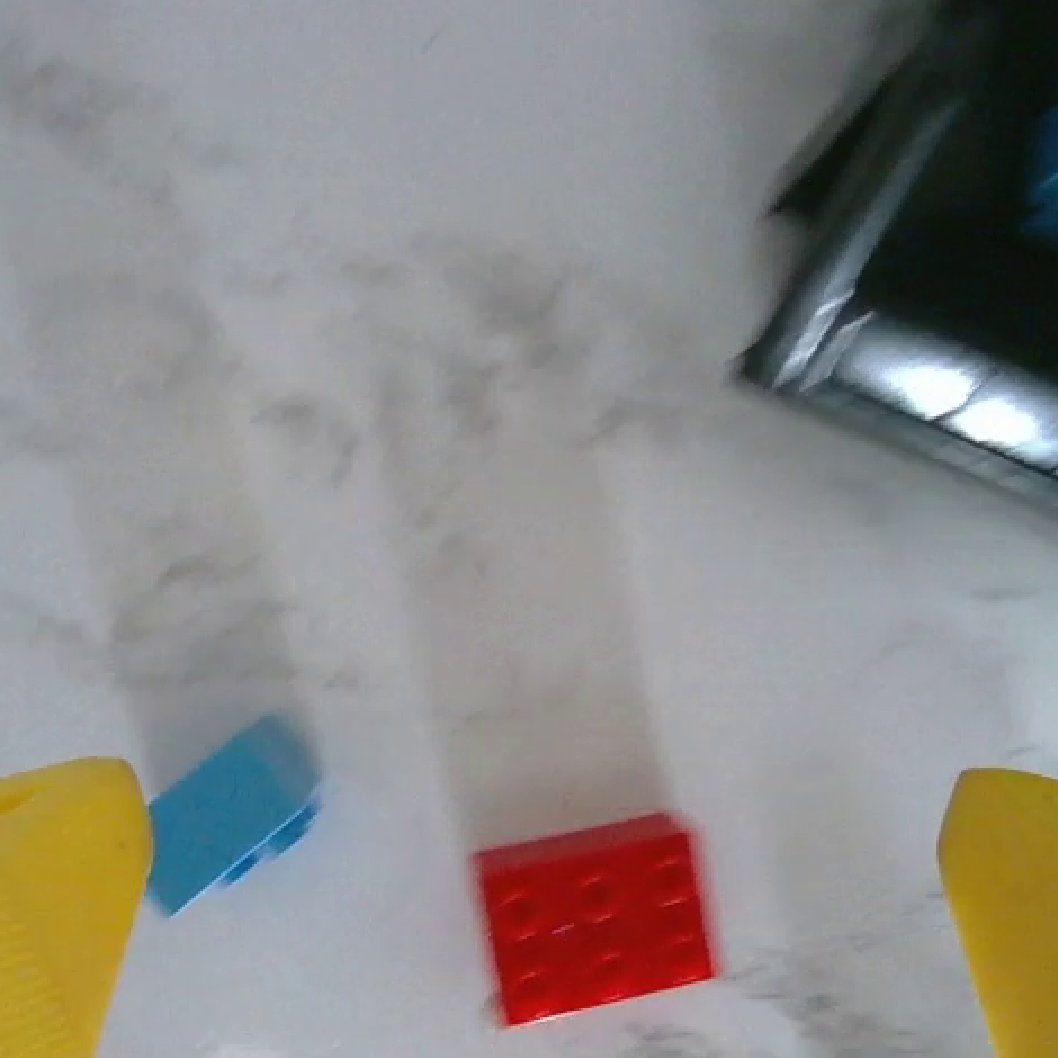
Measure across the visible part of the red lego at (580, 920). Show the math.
Physical size: about 4.6 cm
Opposite edges: (486, 940), (702, 896)
Size in the image = sqrt((702 - 486)^2 + (940 - 896)^2) = 220 px
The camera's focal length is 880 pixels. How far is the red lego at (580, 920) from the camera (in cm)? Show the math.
Depth = focal length * physical size / size in the image = 880 * 4.6 / 220 = 18.4 cm
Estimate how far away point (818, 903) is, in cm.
21.0
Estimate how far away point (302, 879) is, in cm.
19.6
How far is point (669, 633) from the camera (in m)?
0.210
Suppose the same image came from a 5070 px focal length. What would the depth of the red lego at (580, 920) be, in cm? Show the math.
Depth = focal length * physical size / size in the image = 5070 * 4.6 / 220 = 106.0 cm
